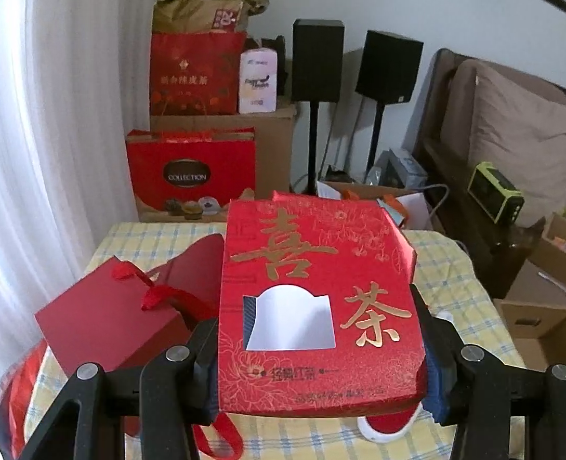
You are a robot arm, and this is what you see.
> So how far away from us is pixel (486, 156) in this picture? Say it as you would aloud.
eighty-four centimetres
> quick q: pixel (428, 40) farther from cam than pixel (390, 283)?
yes
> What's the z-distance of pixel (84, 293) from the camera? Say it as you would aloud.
twenty-seven centimetres
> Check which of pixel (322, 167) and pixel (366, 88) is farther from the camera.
pixel (322, 167)
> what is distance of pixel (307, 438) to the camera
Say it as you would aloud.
twenty-six centimetres
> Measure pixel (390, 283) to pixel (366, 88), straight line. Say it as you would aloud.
ninety-nine centimetres
